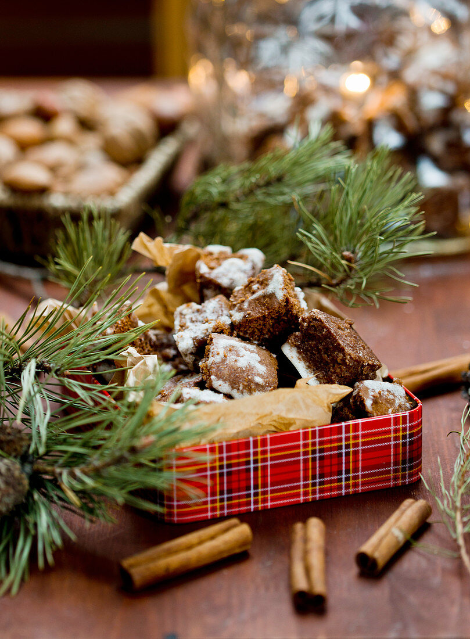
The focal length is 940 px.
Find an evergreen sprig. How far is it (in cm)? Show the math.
Location: (260, 198)
Edge pixels: (179, 236), (347, 152)
Span in pixels = sqrt((347 - 179)^2 + (236 - 152)^2) = 188 px
Real span: about 15.0 cm
Depth = focal length * real span / span in pixels = 940 * 15.0 / 188 = 75.0 cm
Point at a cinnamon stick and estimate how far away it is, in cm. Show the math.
Location: (185, 554)
Edge pixels: (122, 577), (251, 530)
Span in pixels = sqrt((251 - 122)^2 + (577 - 530)^2) = 137 px
Real span: about 7.5 cm
Depth = focal length * real span / span in pixels = 940 * 7.5 / 137 = 51.5 cm
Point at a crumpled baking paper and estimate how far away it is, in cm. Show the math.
Location: (264, 412)
Edge pixels: (150, 416), (351, 389)
Span in pixels = sqrt((351 - 150)^2 + (416 - 389)^2) = 203 px
Real span: about 11.9 cm
Depth = focal length * real span / span in pixels = 940 * 11.9 / 203 = 55.1 cm
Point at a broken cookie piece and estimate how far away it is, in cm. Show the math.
Location: (330, 350)
Edge pixels: (293, 333), (376, 372)
Span in pixels = sqrt((376 - 293)^2 + (372 - 333)^2) = 92 px
Real span: about 5.6 cm
Depth = focal length * real span / span in pixels = 940 * 5.6 / 92 = 57.2 cm
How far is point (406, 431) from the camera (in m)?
0.56
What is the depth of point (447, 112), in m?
1.01
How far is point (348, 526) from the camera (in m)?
0.55
